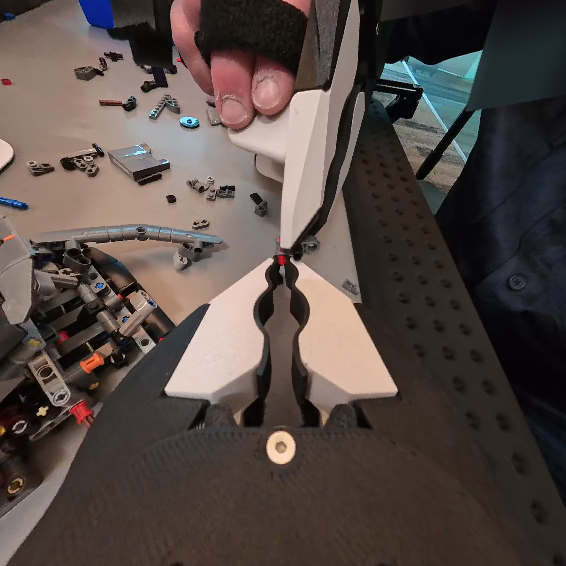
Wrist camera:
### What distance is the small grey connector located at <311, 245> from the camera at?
5.0 inches

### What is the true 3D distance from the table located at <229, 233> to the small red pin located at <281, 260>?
4.5 inches

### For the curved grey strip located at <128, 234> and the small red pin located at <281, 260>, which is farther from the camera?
The curved grey strip

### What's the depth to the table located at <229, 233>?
8.8 inches

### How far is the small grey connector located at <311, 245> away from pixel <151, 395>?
3.8 inches

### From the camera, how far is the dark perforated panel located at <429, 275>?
8.4 inches

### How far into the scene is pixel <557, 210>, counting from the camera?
7.9 inches

